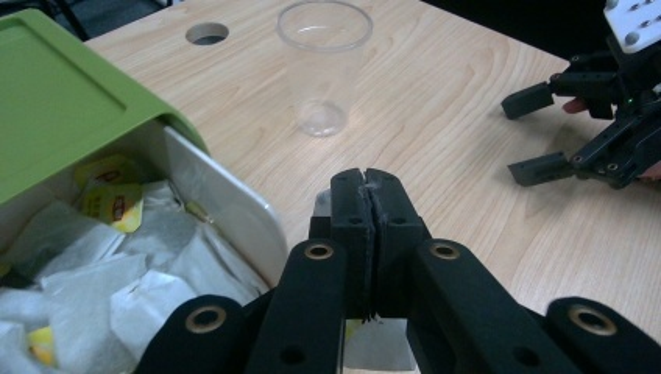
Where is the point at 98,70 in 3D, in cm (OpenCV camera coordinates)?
(-10.3, -5.2, 14.9)

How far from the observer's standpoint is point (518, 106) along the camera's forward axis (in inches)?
12.45

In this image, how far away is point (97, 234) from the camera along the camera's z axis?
0.167 meters

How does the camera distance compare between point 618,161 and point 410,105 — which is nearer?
point 618,161

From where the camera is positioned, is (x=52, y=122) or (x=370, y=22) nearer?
(x=52, y=122)

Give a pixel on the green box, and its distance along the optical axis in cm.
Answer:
(63, 109), 13.8 cm

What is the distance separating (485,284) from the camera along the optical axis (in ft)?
0.207

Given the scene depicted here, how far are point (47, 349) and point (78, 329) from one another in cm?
1.5

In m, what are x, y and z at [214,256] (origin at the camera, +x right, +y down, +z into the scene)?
(-0.056, 0.033, 0.163)

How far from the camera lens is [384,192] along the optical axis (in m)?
0.099

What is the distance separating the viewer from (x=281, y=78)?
1.169 ft

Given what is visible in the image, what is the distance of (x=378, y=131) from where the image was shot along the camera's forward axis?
315mm

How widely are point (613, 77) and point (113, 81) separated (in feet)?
1.101

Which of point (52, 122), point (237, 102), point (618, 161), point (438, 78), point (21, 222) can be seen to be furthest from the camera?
point (438, 78)

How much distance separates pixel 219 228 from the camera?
189 millimetres

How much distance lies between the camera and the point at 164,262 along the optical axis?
7.01 inches

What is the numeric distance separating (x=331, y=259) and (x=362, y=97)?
29.3cm

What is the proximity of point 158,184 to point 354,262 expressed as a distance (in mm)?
154
